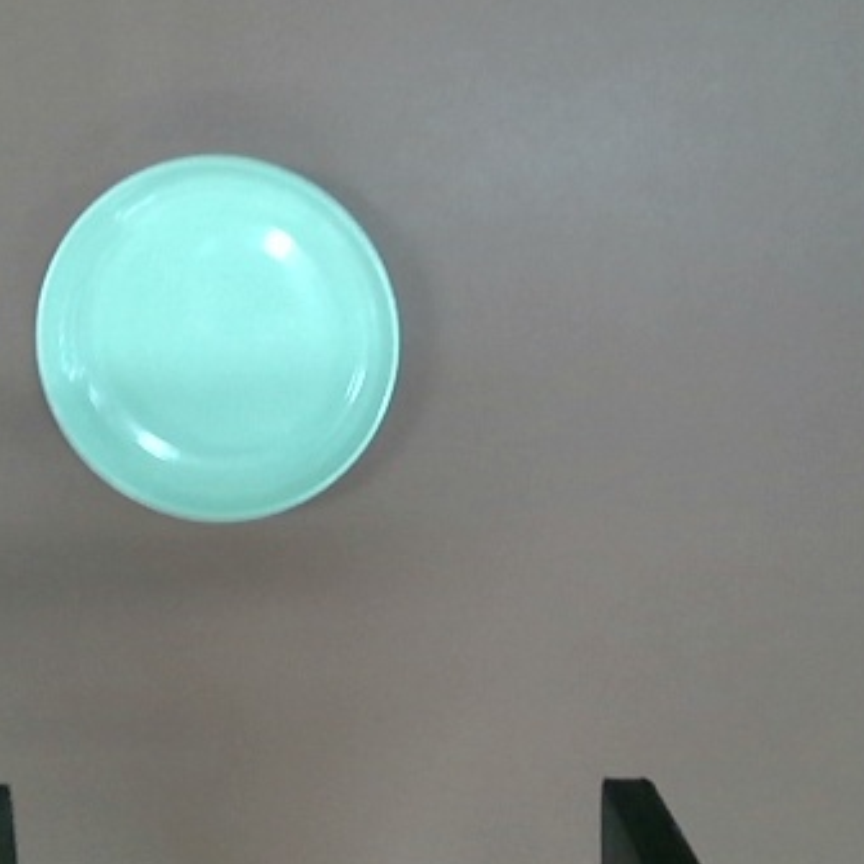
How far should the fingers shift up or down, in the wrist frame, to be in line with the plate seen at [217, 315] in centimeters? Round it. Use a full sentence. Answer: The vertical component of the plate's offset from the gripper axis, in the wrist image, is 8 centimeters up.
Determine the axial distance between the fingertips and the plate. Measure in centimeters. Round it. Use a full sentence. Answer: Moving straight along its axis, the tool tip reaches the level of the plate after 41 centimeters.
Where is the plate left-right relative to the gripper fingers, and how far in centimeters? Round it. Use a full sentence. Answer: The TCP must translate sideways to align with the plate, by 7 centimeters left.
